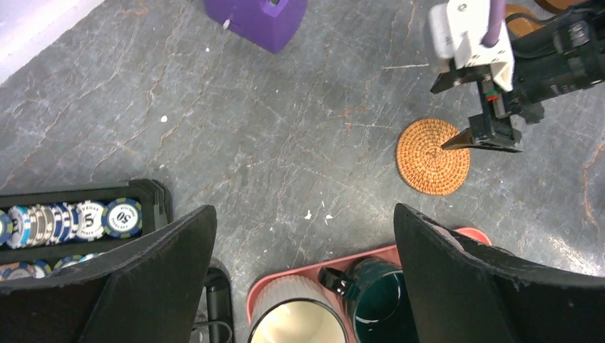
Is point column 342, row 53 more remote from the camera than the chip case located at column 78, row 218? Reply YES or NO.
YES
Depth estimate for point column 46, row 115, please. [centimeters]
approx. 34.3 centimeters
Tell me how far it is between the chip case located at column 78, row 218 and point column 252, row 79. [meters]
approx. 0.236 meters
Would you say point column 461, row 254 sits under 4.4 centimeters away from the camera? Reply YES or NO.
NO
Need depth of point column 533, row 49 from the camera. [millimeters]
approx. 237 millimeters
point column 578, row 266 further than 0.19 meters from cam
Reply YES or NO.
YES
